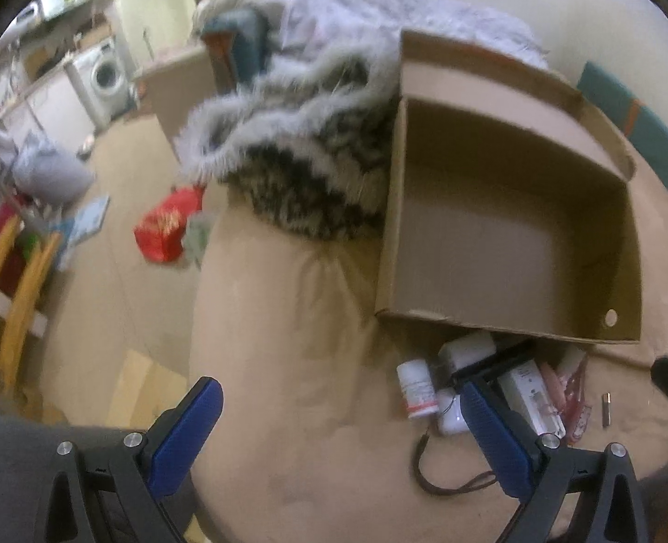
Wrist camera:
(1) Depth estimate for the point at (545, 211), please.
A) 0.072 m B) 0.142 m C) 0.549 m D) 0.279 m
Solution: D
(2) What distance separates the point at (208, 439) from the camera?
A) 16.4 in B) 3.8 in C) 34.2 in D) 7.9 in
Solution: D
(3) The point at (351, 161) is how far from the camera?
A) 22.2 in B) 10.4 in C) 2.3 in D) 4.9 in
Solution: B
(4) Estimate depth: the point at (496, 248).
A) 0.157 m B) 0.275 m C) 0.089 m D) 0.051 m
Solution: B
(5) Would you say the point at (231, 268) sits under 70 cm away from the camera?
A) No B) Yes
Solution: B
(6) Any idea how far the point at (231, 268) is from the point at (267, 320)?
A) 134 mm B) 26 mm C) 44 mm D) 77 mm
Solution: D
